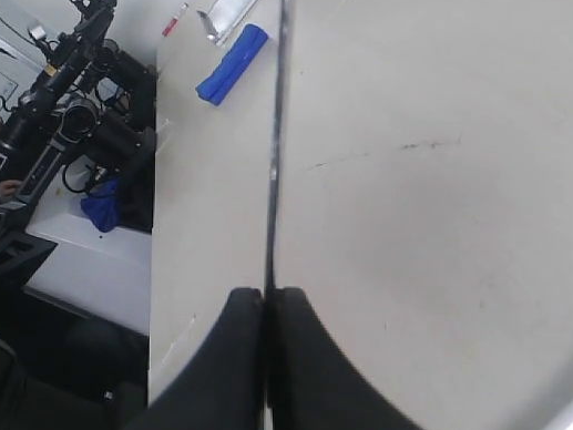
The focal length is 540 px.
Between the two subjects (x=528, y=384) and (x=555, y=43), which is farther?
(x=555, y=43)

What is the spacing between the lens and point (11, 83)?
275.1cm

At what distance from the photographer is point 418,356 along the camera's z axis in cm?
31.2

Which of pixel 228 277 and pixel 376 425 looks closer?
pixel 376 425

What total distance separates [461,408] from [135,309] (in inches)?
45.03

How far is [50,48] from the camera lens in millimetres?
1003

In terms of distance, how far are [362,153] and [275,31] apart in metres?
0.48

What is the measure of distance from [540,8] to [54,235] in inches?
44.31

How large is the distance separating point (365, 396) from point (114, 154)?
1.03 meters

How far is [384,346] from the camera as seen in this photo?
1.099 ft

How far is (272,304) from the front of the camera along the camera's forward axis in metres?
0.11

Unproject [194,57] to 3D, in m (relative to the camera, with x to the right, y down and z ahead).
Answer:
(-0.216, -0.370, 1.254)

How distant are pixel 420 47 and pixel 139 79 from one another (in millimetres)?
1173

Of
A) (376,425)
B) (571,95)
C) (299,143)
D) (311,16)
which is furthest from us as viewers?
(311,16)

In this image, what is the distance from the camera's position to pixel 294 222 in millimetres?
491

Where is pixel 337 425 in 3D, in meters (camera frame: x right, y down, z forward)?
(0.006, 0.026, 0.071)

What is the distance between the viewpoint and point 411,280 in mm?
345

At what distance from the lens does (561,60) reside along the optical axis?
1.148 feet

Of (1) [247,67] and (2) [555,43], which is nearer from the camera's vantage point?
(2) [555,43]

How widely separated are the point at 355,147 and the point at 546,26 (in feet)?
0.56

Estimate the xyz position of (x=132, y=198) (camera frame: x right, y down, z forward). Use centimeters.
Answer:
(-33.1, -3.4, 116.4)

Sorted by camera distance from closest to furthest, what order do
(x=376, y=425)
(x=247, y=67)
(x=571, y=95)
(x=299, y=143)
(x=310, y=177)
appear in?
1. (x=376, y=425)
2. (x=571, y=95)
3. (x=310, y=177)
4. (x=299, y=143)
5. (x=247, y=67)

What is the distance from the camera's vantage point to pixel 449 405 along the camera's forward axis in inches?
11.14
